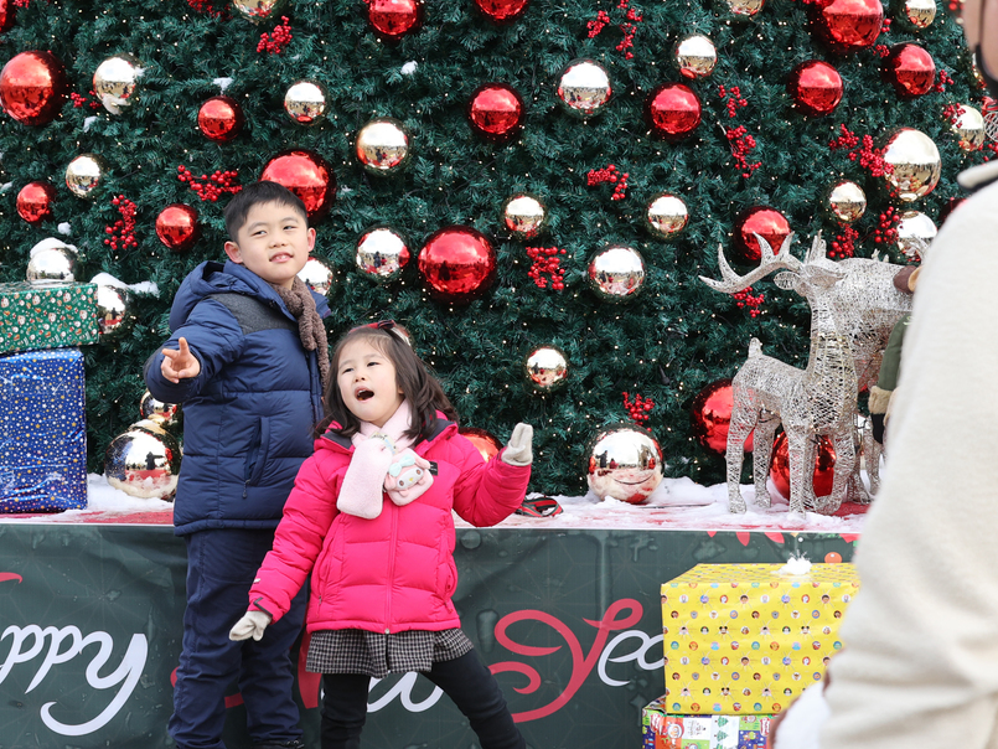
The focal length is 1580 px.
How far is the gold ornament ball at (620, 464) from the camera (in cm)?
557.8
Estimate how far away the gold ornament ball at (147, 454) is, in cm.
570.3
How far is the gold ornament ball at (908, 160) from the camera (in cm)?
605.5
